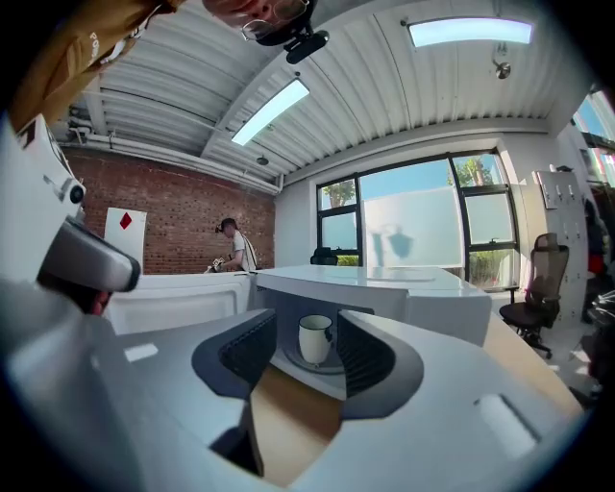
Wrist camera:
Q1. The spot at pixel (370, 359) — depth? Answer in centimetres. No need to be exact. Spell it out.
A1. Six centimetres.

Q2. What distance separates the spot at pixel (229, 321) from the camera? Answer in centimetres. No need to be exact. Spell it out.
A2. Seven centimetres.

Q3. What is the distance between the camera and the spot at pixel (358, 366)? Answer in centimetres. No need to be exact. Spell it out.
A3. Six centimetres.

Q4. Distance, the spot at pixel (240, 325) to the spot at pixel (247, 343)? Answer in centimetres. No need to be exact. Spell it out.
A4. One centimetre.

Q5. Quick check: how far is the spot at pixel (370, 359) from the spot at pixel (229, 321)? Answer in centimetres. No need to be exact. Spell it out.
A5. Eight centimetres.

